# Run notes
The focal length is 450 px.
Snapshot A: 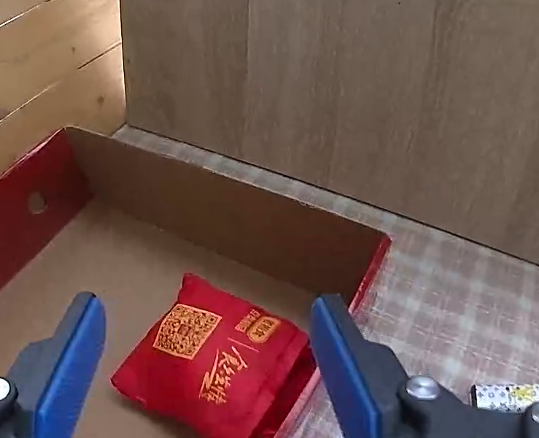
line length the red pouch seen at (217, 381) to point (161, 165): 171 mm.
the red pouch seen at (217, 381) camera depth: 250 mm.
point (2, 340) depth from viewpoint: 310 mm.
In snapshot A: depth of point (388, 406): 80 mm.
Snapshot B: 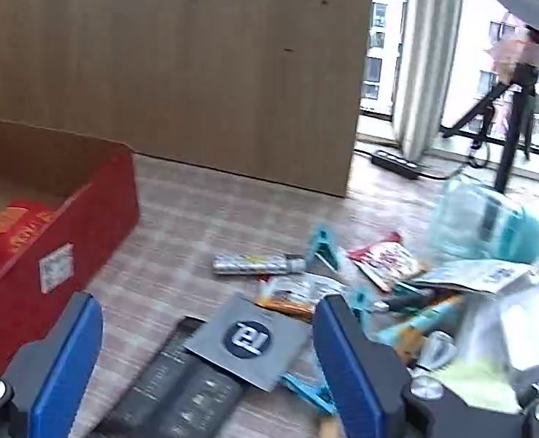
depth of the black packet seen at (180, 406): 283 mm.
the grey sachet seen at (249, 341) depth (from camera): 327 mm.
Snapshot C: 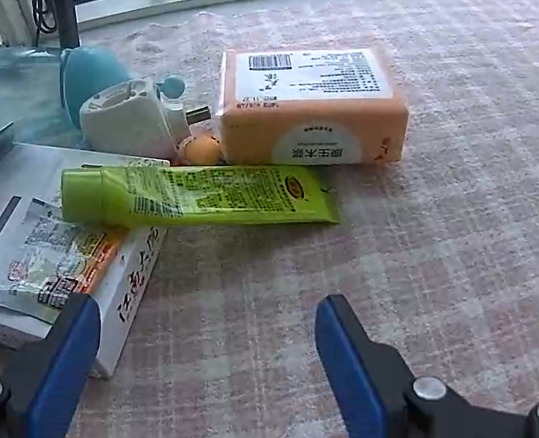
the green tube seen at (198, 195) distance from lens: 230 mm.
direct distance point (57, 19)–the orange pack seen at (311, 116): 234 mm.
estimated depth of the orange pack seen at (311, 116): 243 mm.
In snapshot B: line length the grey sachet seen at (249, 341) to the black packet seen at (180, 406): 73 mm.
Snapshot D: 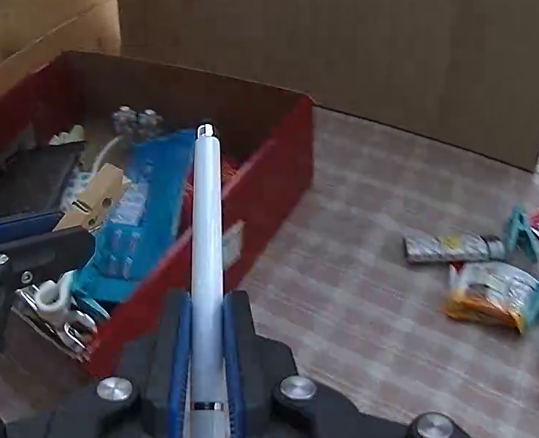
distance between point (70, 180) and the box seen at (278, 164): 186 mm.
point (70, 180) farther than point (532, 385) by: 115 mm.
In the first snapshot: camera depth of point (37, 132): 436 mm.
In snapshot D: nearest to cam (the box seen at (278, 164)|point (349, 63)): The box seen at (278, 164).
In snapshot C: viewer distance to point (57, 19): 313 mm.
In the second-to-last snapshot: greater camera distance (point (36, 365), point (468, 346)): Point (468, 346).
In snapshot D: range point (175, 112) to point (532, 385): 383 mm.
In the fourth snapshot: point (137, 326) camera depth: 225 mm.
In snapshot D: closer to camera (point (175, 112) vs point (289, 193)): Point (289, 193).
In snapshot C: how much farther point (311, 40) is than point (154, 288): 151 mm.
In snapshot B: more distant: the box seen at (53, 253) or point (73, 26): Point (73, 26).
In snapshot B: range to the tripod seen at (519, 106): 405 mm.
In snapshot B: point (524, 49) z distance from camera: 369 mm.
